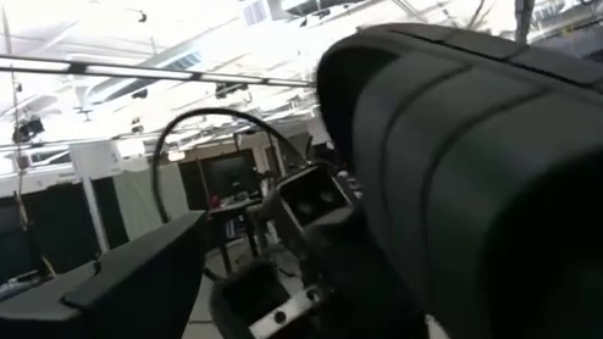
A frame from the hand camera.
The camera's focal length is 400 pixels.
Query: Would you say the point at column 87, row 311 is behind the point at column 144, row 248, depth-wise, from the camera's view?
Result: nope
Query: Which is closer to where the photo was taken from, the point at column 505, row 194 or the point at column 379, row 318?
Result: the point at column 505, row 194
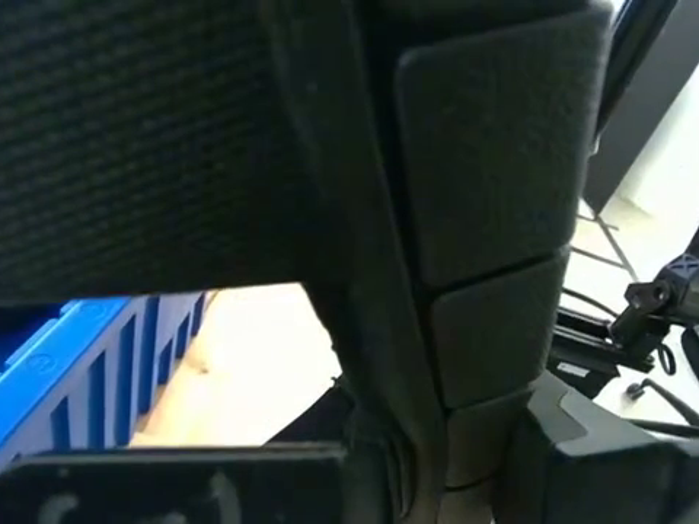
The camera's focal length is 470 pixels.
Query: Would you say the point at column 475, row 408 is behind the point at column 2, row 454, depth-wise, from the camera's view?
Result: nope
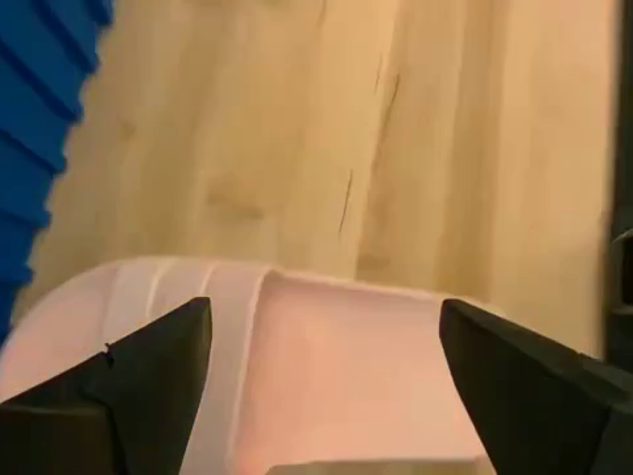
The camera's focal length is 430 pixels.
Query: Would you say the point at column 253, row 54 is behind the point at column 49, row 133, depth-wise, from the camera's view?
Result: yep
